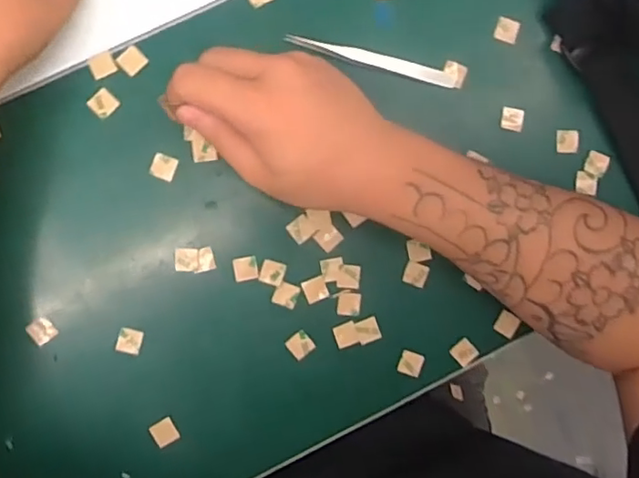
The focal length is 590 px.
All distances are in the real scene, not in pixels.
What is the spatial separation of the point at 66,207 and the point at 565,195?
1.035ft

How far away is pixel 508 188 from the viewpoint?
35.4 cm

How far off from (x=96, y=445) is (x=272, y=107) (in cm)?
25.5

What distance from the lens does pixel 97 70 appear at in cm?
38.4

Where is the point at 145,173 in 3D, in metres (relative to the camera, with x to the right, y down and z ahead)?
(-0.115, -0.043, 0.391)

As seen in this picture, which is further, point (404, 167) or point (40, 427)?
point (40, 427)

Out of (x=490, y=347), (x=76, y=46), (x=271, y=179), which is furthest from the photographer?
(x=490, y=347)

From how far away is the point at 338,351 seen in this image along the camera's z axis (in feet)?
1.35

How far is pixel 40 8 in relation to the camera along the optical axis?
1.115 ft

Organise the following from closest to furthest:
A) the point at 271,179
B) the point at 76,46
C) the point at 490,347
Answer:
the point at 271,179 → the point at 76,46 → the point at 490,347

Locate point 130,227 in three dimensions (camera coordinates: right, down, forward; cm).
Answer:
(-12.5, -0.8, 39.3)

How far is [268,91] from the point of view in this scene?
0.31 metres

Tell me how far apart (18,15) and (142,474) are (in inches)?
11.58

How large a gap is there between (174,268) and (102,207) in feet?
0.20

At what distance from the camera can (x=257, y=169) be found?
1.086 feet

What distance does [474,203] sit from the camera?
1.131ft

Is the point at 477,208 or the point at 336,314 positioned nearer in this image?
the point at 477,208

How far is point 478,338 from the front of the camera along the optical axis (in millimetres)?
421

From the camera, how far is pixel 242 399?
0.41 m

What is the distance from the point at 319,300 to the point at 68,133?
0.20m

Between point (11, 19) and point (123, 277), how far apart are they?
166 mm

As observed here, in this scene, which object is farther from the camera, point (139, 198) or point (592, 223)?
point (139, 198)

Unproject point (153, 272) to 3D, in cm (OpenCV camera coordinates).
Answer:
(-11.1, 2.2, 39.7)
